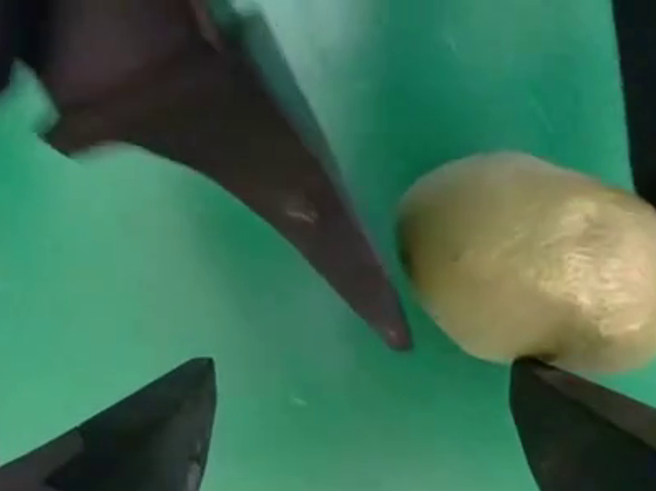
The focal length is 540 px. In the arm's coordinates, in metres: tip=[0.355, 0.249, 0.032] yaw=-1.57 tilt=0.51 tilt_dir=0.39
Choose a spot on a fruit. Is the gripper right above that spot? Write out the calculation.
Fruit: pixel (547, 257)
Spot straight below the gripper: (396, 379)
Offset right in the image ~ 0.032 m
Offset up in the image ~ 0.024 m
Image right, in the arm's axes = (cos(yaw), sin(yaw)) = (cos(-1.57), sin(-1.57)) = (0.001, -1.000)
Image up, in the arm's axes = (-sin(yaw), cos(yaw)) = (1.000, 0.001)
Move = offset right * image right + offset up * image up = 0.032 * (0.001, -1.000) + 0.024 * (1.000, 0.001) = (0.024, -0.032) m
New position = tip + move = (0.355, 0.249) + (0.024, -0.032) = (0.379, 0.217) m
Length of the move = sqrt(0.024**2 + (-0.032)**2) = 0.040 m
Lined up (within 0.02 m)? 0.040 >= 0.02, so no
